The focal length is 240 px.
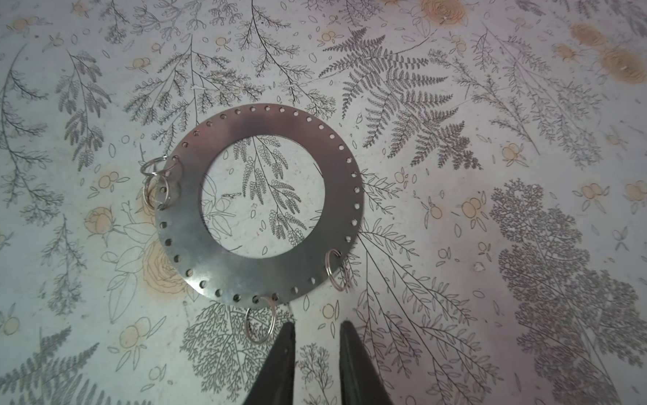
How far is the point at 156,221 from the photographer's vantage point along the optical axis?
0.516 feet

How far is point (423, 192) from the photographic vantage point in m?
0.178

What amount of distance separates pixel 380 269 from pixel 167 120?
18.5cm

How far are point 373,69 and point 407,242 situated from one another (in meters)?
0.141

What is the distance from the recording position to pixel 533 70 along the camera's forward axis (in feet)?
0.734

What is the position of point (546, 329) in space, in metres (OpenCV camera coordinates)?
(0.137, 0.073, 0.155)

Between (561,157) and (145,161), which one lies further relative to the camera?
(561,157)

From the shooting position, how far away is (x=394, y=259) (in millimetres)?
162

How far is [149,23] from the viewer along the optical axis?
0.213 m

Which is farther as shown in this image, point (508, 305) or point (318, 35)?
point (318, 35)

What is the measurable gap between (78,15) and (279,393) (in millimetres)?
325

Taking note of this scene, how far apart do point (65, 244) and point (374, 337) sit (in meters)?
0.199

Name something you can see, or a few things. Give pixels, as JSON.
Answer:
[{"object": "large flat dark-grey metal keyring", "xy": [258, 276]}]

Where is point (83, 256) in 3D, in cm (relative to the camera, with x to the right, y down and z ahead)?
(-14.9, 3.1, 14.9)

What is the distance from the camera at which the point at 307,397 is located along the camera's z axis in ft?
0.444

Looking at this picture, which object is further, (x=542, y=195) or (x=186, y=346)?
(x=542, y=195)

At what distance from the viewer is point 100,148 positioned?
6.77 inches

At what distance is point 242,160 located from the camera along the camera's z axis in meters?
0.177
